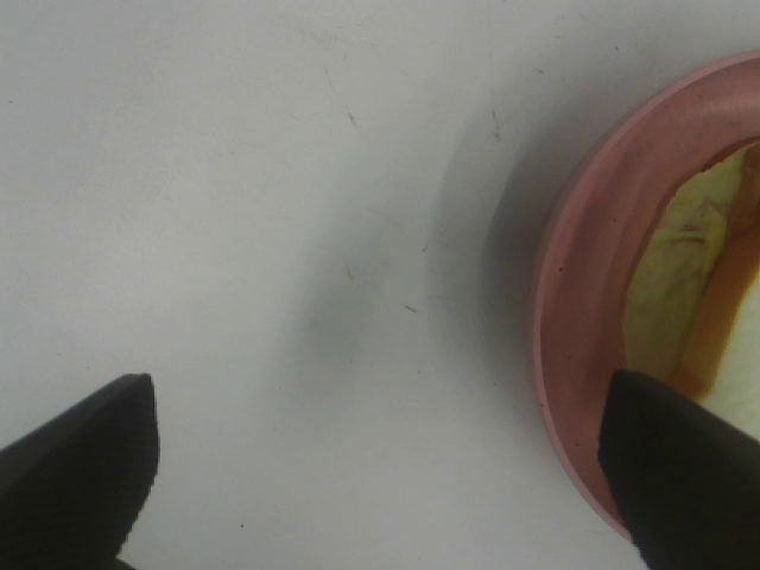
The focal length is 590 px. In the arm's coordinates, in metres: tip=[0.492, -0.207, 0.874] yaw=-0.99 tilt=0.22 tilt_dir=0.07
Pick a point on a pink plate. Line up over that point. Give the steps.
Pink plate: pixel (608, 210)
Going straight down, the gripper lands at: (339, 285)
Error right in the picture ≈ 0.110 m
Error up in the picture ≈ 0.032 m
Picture right, in the arm's axes = (cos(yaw), sin(yaw)) = (cos(-0.99), sin(-0.99)) = (0.549, -0.836)
Picture up, in the arm's axes = (-sin(yaw), cos(yaw)) = (0.836, 0.549)
Move = error right × picture right + error up × picture up = 0.110 × (0.549, -0.836) + 0.032 × (0.836, 0.549) = (0.087, -0.074) m
New position = tip + move = (0.492, -0.207) + (0.087, -0.074) = (0.579, -0.281) m
Length of the move = √(0.087² + (-0.074)²) = 0.114 m
Already lined up (within 0.02 m)? 0.114 ≥ 0.02, so no
